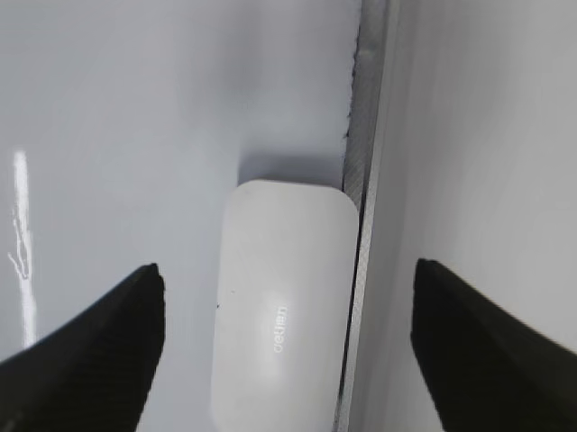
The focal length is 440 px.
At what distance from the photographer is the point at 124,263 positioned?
24.0 cm

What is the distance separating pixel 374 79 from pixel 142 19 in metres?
0.114

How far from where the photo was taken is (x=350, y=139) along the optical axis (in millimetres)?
221

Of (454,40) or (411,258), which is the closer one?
(454,40)

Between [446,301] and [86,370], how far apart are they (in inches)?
2.82

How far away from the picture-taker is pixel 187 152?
0.740 ft

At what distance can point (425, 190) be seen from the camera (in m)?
0.228

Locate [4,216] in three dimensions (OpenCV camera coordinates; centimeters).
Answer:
(-15.2, 0.9, 23.7)

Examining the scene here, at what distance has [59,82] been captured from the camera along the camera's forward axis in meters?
0.221

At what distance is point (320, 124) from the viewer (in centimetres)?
21.9

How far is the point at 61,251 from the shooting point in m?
0.240

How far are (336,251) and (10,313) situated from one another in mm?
185

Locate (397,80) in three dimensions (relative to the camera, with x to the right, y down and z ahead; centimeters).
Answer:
(5.2, -5.8, 21.6)

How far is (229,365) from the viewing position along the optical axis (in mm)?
235

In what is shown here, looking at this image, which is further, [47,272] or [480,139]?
[47,272]

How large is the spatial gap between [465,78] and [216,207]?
13.9cm

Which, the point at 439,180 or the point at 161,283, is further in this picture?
the point at 439,180
